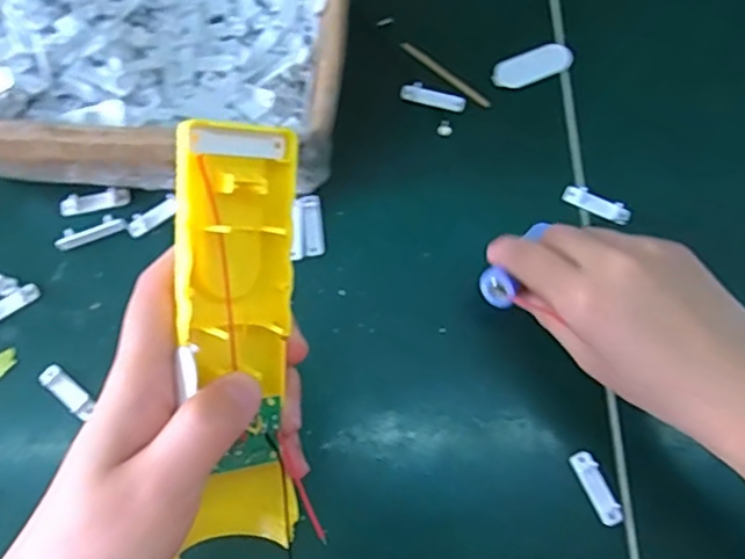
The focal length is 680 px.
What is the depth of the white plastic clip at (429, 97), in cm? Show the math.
Edge pixels: (401, 88), (466, 105)
Physical size ≈ 4.2 cm
Apparent size = √((466 − 401)² + (105 − 88)²) = 67 px
Depth = focal length × physical size ÷ apparent size = 680 × 4.2 ÷ 67 = 42.6 cm
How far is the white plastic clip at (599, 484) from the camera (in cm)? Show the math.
Edge pixels: (578, 451), (617, 525)
Physical size ≈ 4.3 cm
Apparent size = √((617 − 578)² + (525 − 451)²) = 84 px
Depth = focal length × physical size ÷ apparent size = 680 × 4.3 ÷ 84 = 34.8 cm
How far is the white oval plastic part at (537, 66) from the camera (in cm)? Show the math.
Edge pixels: (492, 81), (571, 51)
Physical size ≈ 5.4 cm
Apparent size = √((571 − 492)² + (81 − 51)²) = 85 px
Depth = focal length × physical size ÷ apparent size = 680 × 5.4 ÷ 85 = 43.2 cm
